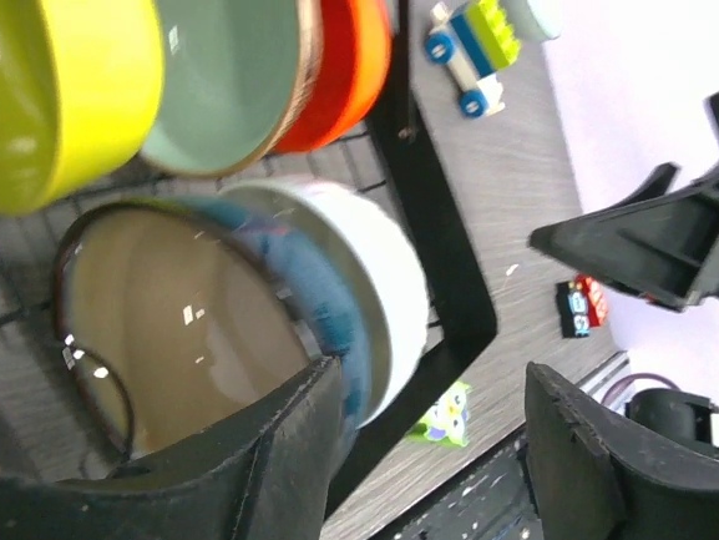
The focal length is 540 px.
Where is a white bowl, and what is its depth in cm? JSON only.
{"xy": [353, 231], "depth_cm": 20.4}
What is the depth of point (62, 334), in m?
0.209
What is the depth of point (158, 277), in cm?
17.8
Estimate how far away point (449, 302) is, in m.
0.397
